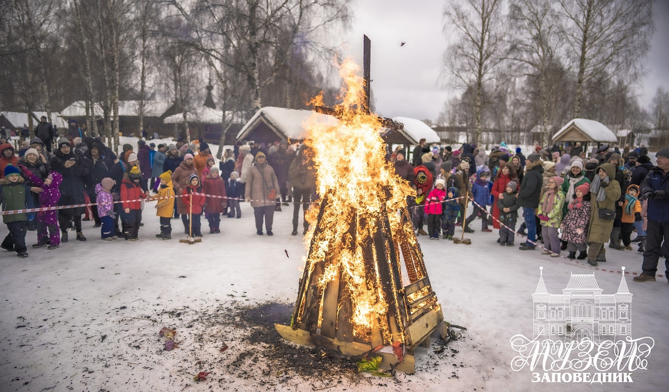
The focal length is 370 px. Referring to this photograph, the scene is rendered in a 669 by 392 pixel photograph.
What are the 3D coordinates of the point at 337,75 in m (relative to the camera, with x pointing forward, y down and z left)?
(20.83, -6.91, -0.17)

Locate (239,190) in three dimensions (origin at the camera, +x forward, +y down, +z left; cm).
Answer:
(1195, -18, 312)

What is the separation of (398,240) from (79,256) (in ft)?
20.5

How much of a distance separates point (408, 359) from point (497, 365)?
982 millimetres

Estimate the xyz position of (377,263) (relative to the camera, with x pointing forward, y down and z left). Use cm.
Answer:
(387, 72, -45)

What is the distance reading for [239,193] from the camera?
1193cm

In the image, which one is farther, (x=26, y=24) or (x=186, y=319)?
(x=26, y=24)

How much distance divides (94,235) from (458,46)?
25502 mm

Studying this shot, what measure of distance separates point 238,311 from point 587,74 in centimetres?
2804

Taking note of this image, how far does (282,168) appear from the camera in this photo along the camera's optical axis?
12.3m

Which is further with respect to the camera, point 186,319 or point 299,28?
point 299,28

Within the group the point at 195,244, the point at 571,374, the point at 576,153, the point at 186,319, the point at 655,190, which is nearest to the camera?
the point at 571,374

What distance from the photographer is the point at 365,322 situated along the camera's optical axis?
3.82m

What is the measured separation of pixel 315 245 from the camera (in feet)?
13.5

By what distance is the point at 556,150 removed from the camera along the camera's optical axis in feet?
69.6

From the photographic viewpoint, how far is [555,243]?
7.66 metres

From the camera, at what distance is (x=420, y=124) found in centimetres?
2094

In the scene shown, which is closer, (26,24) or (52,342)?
(52,342)

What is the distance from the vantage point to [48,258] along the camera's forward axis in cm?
678

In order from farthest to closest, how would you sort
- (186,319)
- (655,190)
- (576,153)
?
1. (576,153)
2. (655,190)
3. (186,319)

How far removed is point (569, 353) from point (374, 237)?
8.16ft

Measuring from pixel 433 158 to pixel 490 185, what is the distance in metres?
2.35

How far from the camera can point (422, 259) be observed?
14.3 ft
